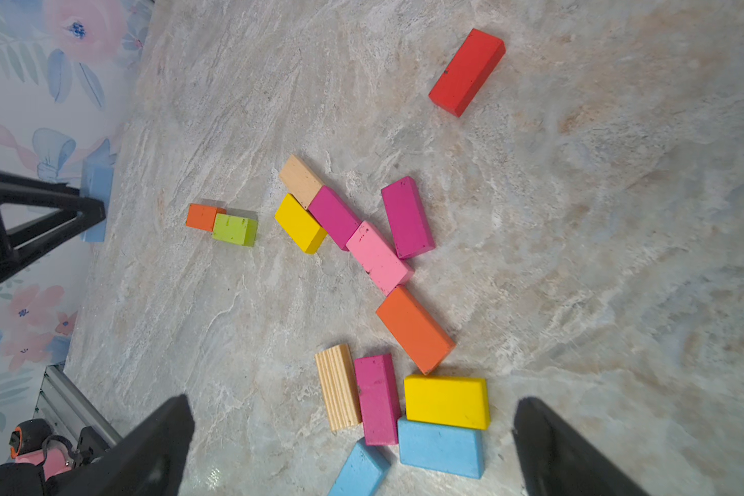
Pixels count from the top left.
gripper tip distance to the pink block located at [389, 271] (cm): 19.4
the light-blue block located at [436, 447] z distance from camera (cm): 24.4
fingertip plane to the orange block located at [423, 339] (cm): 13.5
TCP correction for the light-blue block located at [436, 447] (cm; count left and down as positive): [-5.4, 15.5]
the orange block located at [423, 339] sideways distance from gripper (cm; count left as positive): -4.7
